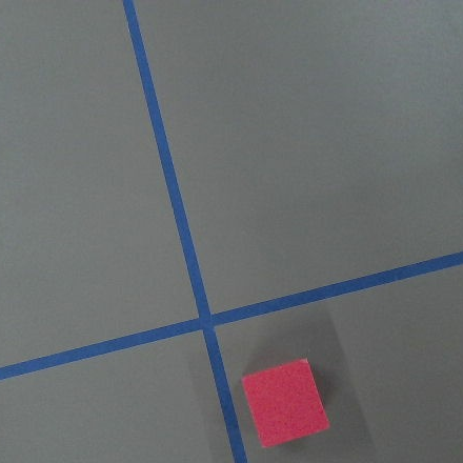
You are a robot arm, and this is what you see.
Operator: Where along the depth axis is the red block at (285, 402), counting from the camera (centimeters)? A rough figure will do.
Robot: Around 34 cm.
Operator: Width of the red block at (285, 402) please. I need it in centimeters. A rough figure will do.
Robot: Looks like 5 cm.
